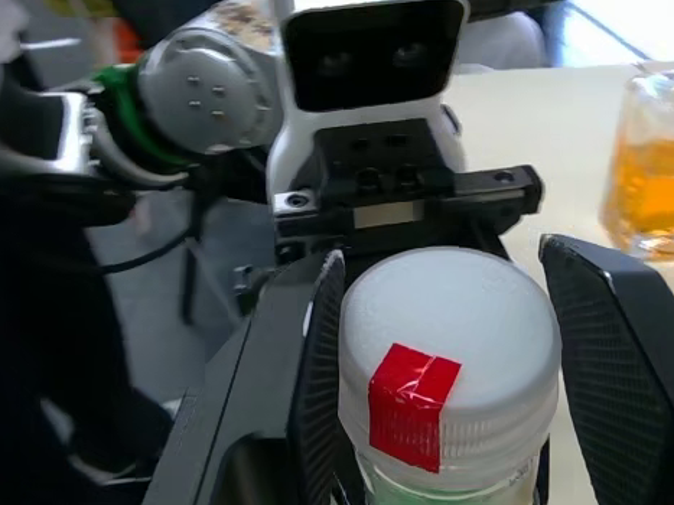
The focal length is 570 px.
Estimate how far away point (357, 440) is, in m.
0.095
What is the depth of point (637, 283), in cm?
7.4
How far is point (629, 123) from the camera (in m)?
0.359
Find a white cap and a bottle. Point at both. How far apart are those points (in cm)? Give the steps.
White cap: pixel (465, 308), depth ≈ 9.0 cm
Bottle: pixel (449, 334), depth ≈ 8.6 cm
Offset across the image ≈ 0.4 cm
Depth offset = 9.0 − 8.6 = 0.4 cm
Straight-line distance = √(offset across the image² + depth offset²) = √(0.4² + 0.4²) = 0.6 cm
